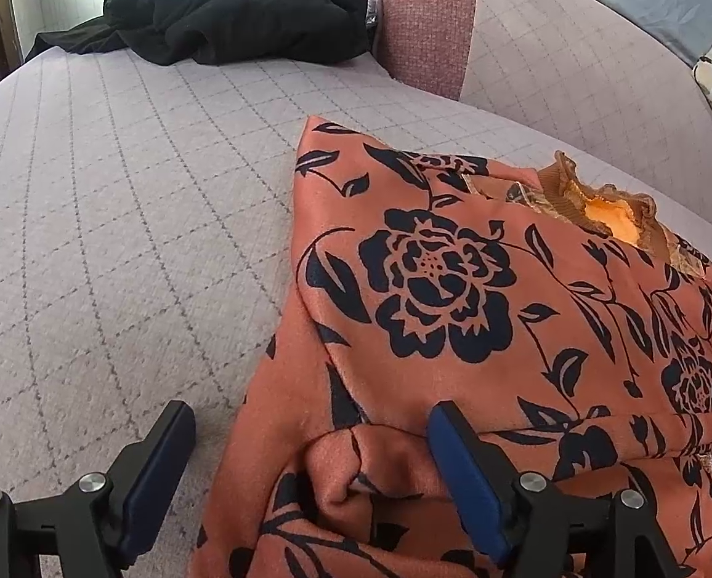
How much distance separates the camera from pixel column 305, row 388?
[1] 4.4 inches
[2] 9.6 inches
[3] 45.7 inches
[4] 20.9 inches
[1] 4.4 inches
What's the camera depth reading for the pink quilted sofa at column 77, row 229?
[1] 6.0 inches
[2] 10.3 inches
[1] 6.0 inches
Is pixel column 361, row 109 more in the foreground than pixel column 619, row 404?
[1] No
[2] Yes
[1] No
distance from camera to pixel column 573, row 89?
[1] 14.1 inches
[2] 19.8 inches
[1] 14.1 inches
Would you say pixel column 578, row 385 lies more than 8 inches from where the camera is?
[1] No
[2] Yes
[1] No
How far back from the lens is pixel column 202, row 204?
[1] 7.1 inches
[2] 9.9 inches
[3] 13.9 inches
[1] 7.1 inches
